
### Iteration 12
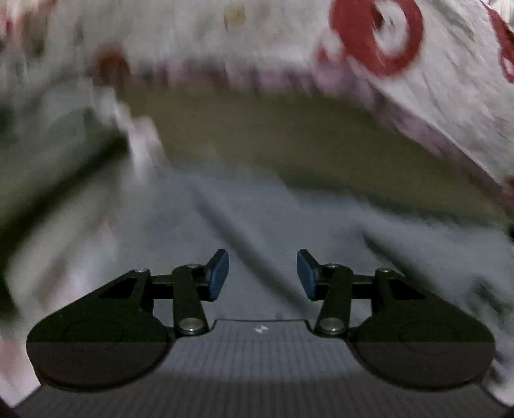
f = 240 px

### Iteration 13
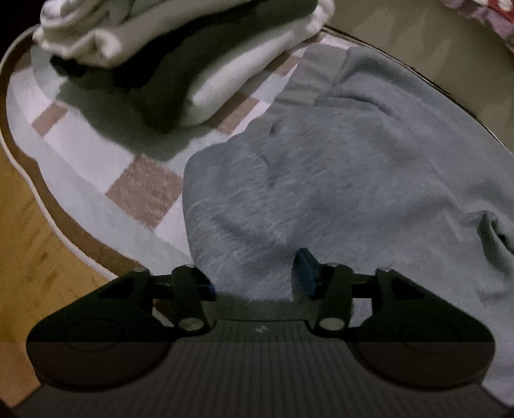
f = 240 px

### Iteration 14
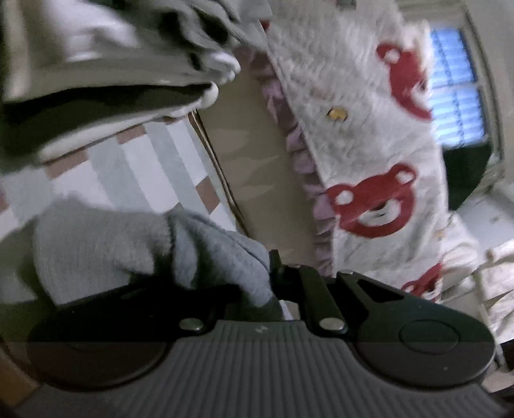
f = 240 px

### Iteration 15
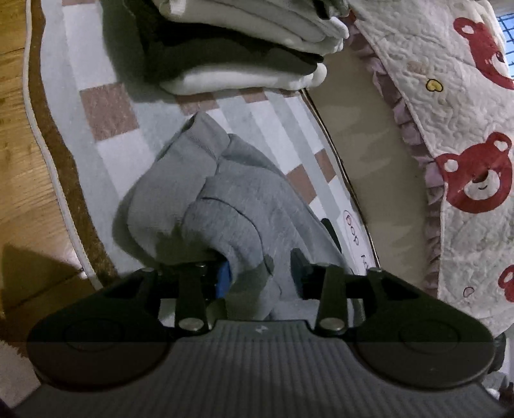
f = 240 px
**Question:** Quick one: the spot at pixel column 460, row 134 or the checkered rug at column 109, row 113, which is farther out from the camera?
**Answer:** Probably the spot at pixel column 460, row 134.

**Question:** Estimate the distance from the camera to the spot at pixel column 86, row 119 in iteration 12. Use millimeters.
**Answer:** Estimated at 245mm.

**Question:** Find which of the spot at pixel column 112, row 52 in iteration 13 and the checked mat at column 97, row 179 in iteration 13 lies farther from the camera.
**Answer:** The checked mat at column 97, row 179 in iteration 13 is further away.

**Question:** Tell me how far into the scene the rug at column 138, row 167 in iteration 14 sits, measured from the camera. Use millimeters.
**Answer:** Maybe 342mm.

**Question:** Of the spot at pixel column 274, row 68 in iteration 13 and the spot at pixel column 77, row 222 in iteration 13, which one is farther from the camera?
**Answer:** That would be the spot at pixel column 274, row 68 in iteration 13.

